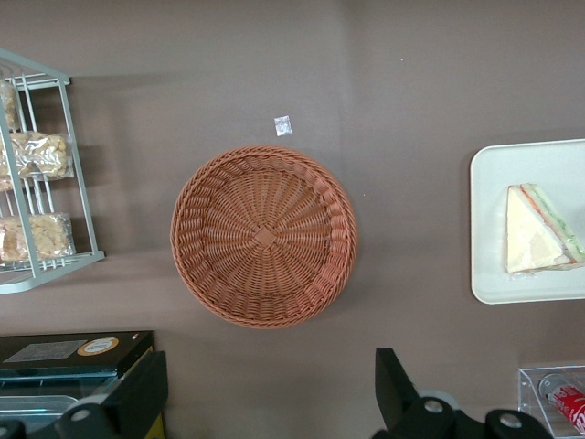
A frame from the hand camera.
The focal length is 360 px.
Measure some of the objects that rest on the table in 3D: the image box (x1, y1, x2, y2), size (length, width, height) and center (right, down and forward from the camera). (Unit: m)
1. brown wicker basket: [171, 145, 357, 328]; [0.284, 0.282, 0.057]; [-0.045, 0.029, 0.584] m

